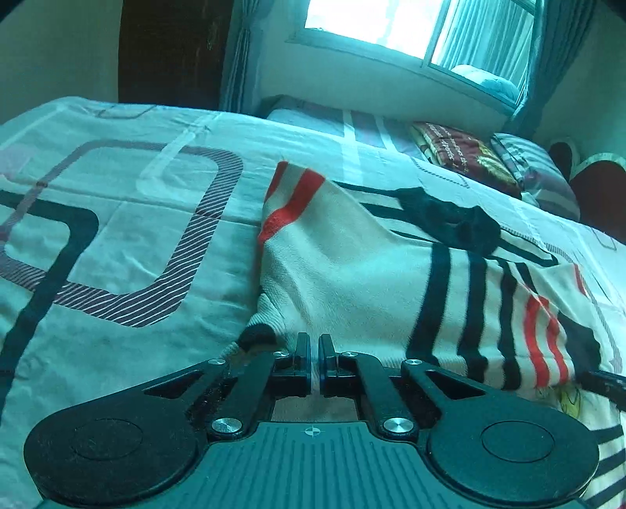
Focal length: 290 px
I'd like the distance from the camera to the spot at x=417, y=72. Roughly 140.7 cm from the viewpoint.
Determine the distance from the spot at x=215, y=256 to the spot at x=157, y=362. Roughly 9.5 cm in a straight line.
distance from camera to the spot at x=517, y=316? Its depth is about 21.3 cm.
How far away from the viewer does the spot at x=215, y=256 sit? About 21.8 cm.
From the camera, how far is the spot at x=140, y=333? It's roughly 16.0 cm from the lens.
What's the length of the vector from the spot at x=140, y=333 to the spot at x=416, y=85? Around 191.6 cm, point to point.
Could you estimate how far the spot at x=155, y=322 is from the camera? 16.9 cm.
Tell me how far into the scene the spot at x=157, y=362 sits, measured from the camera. Close to 15.2 cm.
